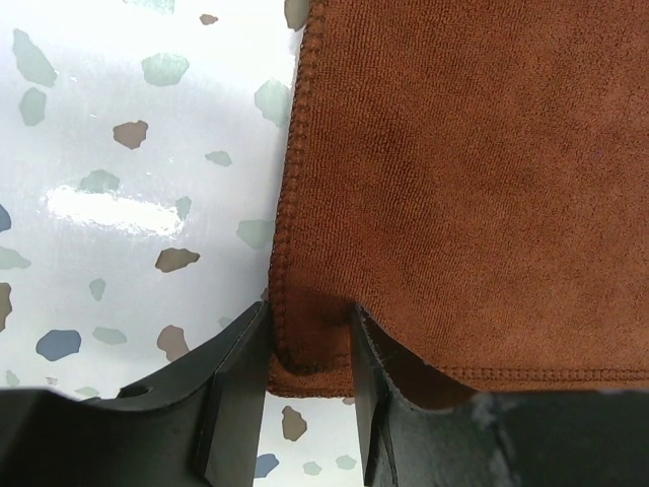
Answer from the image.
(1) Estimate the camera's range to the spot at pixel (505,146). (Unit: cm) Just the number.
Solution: 14.7
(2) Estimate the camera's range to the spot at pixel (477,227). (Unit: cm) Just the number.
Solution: 15.5
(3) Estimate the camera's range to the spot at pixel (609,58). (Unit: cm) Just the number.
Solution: 14.6
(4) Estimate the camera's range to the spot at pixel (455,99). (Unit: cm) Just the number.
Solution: 13.9
